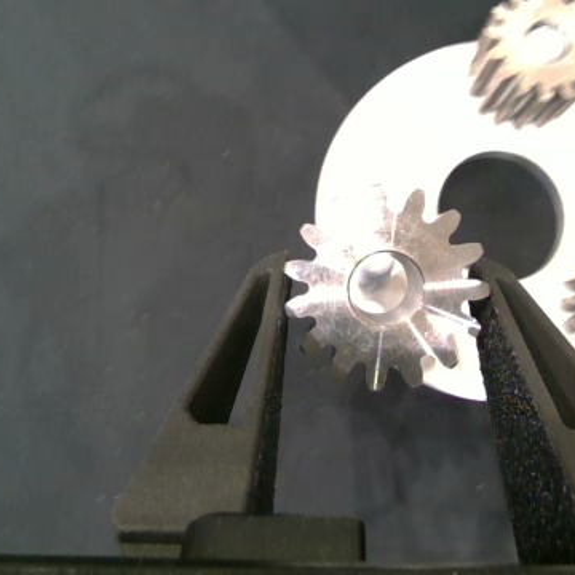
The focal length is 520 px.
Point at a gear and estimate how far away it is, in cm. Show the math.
Pixel: (390, 288)
Edge pixels: (312, 329), (480, 247)
Span in pixels = √((480 - 312)² + (329 - 247)²) = 187 px
Actual span ≈ 3.7 cm
Depth = focal length × actual span / span in pixels = 520 × 3.7 / 187 = 10.3 cm
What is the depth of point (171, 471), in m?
0.069
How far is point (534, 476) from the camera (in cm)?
8.1
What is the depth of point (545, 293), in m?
0.195
